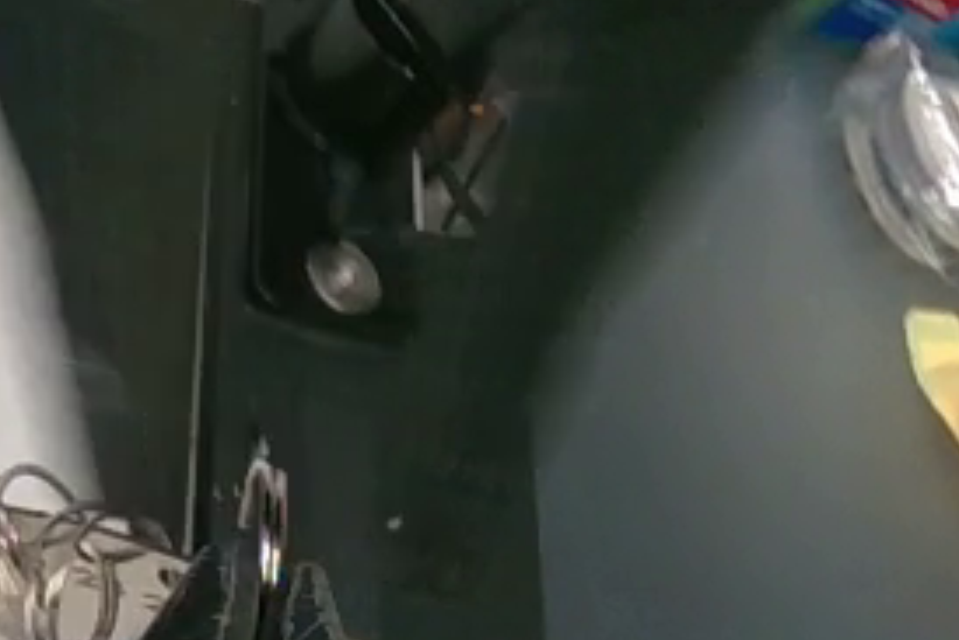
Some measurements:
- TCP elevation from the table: 0.248m
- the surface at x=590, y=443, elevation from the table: 0.000m
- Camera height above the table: 0.373m
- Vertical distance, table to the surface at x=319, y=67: 0.032m
